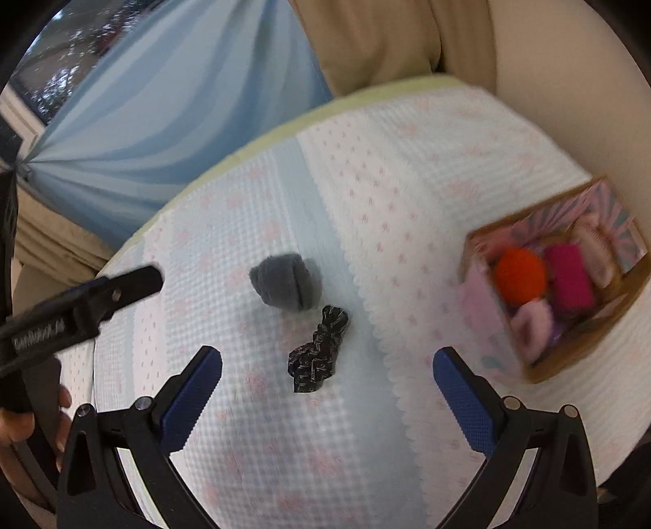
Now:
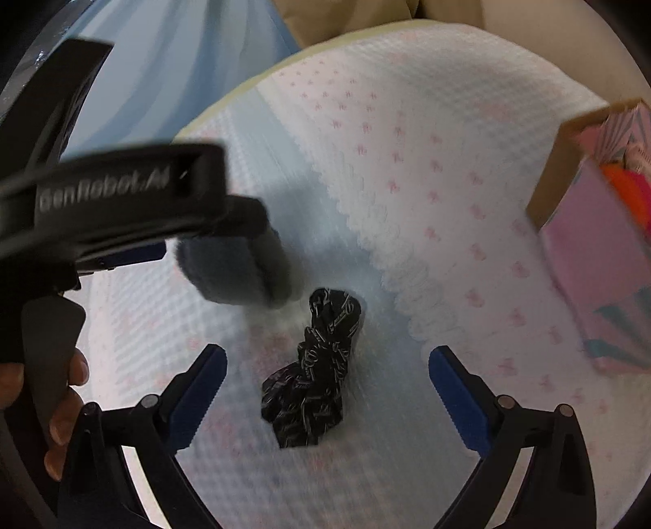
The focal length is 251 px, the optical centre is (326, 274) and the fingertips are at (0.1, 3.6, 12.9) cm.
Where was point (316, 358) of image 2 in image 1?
[322, 340]
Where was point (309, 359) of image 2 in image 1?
[318, 340]
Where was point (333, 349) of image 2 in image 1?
[331, 336]
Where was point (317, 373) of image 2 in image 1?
[322, 347]
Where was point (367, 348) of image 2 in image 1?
[350, 339]
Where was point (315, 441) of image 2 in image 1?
[315, 387]
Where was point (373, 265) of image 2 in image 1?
[359, 295]
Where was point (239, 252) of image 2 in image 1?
[289, 282]
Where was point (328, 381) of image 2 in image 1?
[326, 352]
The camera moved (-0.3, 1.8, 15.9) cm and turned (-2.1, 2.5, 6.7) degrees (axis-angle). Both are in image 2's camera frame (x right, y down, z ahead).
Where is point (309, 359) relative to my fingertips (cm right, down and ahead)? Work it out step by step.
Same point in image 1: (318, 340)
Lens distortion: small
Corrected for the turn = (318, 340) rotated by (2.1, -2.5, -6.7) degrees = (314, 331)
Parallax in y = 331 - 359 = -28 px
Pixels from centre = 331 - 274 = 57 px
Depth = (focal length * move down - pixels from centre * move ahead) / parallax = (251 * 1.8 - 57 * 15.9) / (-28) = (451.8 - 906.3) / (-28) = -454.5 / (-28) = 16.2 cm
Right of the camera: about -1.2 cm
Down from the camera: about 5.7 cm
Offset = (right, down, depth) - fingertips = (-1.2, 5.7, 16.2) - (0.1, 3.6, 12.9) = (-1.3, 2.1, 3.3) cm
Between the fingers? no
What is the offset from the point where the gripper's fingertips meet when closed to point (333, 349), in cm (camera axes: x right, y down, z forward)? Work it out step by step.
Same point in image 1: (331, 336)
Lens distortion: small
Corrected for the turn = (331, 336) rotated by (2.1, -2.5, -6.7) degrees = (327, 326)
Parallax in y = 326 - 349 = -23 px
Pixels from centre = 326 - 274 = 52 px
Depth = (focal length * move down - pixels from centre * move ahead) / parallax = (251 * 1.8 - 52 * 15.9) / (-23) = (451.8 - 826.8) / (-23) = -375 / (-23) = 16.3 cm
Right of the camera = (x - centre x) * depth / focal length = (333 - 326) * 16.3 / 251 = 0.5 cm
Down from the camera = (y - centre y) * depth / focal length = (349 - 274) * 16.3 / 251 = 4.9 cm
Offset = (right, down, depth) - fingertips = (0.5, 4.9, 16.3) - (0.1, 3.6, 12.9) = (0.4, 1.3, 3.4) cm
Between the fingers? no
